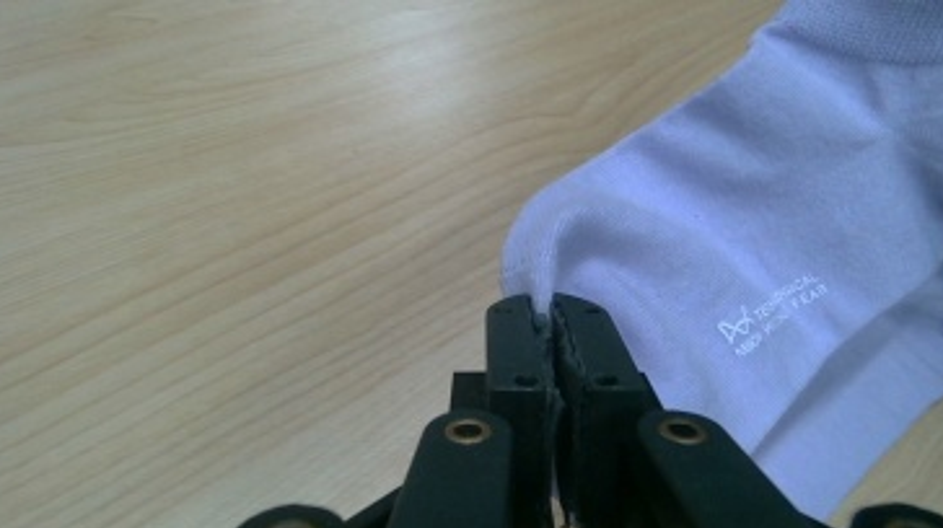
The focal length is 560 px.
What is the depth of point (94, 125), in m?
0.235
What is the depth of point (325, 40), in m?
0.278
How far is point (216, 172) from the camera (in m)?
0.227
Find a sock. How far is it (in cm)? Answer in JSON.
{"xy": [765, 218], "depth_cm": 15.1}
